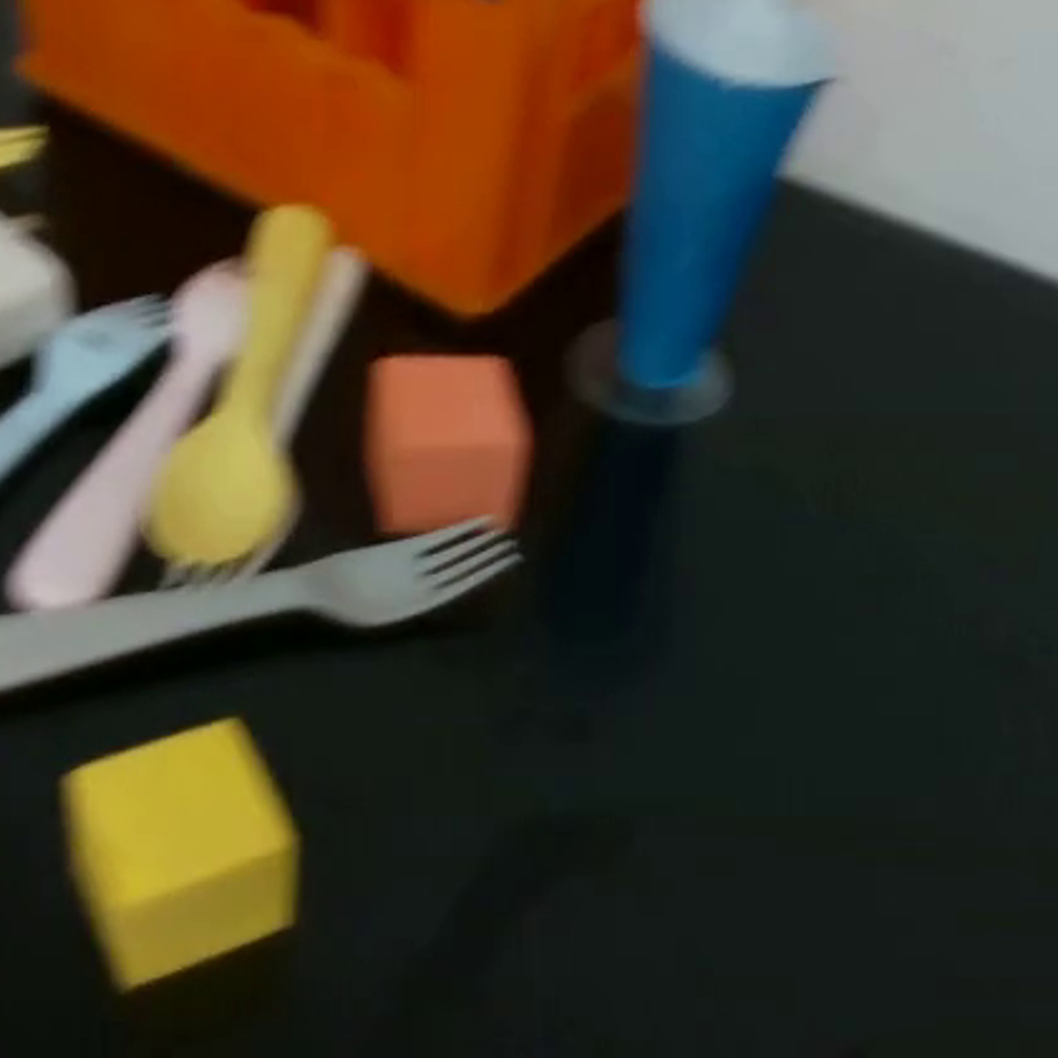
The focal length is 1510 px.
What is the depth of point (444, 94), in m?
0.479
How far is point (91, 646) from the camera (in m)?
0.368
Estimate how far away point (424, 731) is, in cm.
37.5
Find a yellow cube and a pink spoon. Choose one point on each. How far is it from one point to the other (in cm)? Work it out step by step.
Yellow cube: at (180, 837), depth ≈ 31.0 cm
Pink spoon: at (74, 560), depth ≈ 39.4 cm
Offset in the image plane ≈ 7.2 cm
Depth offset = 39.4 − 31.0 = 8.4 cm
Straight-line distance = √(offset in the image plane² + depth offset²) = √(7.2² + 8.4²) = 11.1 cm
